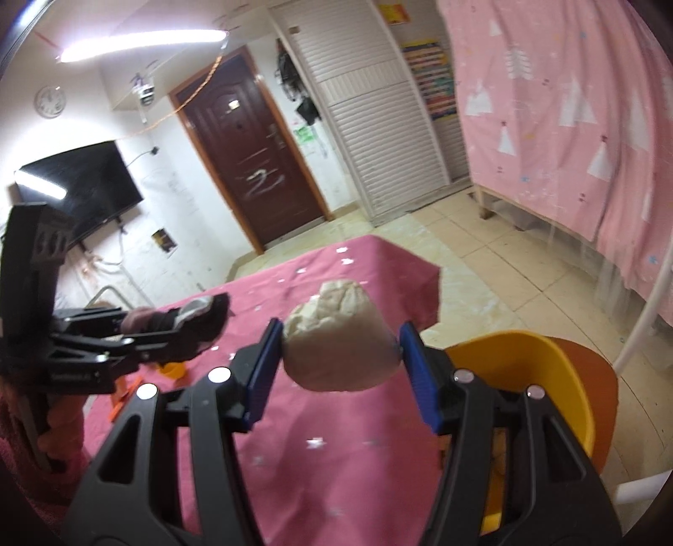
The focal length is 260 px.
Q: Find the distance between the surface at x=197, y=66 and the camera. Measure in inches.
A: 65.5 in
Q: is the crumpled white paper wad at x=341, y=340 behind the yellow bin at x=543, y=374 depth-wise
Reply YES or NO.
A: NO
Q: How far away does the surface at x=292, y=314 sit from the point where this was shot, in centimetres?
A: 11.3 cm
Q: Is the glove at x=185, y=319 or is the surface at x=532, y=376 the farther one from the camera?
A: the surface at x=532, y=376
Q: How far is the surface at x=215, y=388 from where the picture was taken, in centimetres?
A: 6.8 cm
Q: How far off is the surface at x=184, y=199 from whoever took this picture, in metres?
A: 2.191 m
